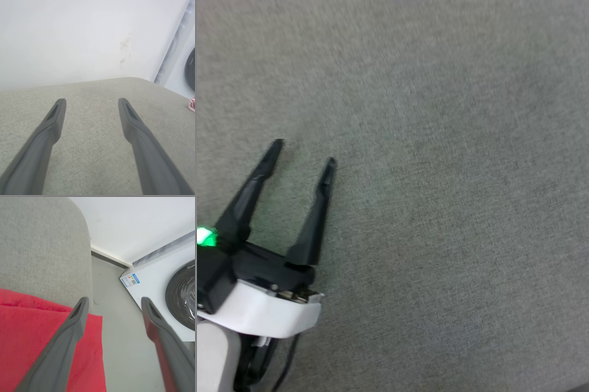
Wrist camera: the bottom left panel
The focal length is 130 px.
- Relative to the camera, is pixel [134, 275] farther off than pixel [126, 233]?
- yes
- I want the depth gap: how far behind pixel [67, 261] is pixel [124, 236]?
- 40.1 cm
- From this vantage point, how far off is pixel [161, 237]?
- 65.9 cm
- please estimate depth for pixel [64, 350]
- 6.9 cm
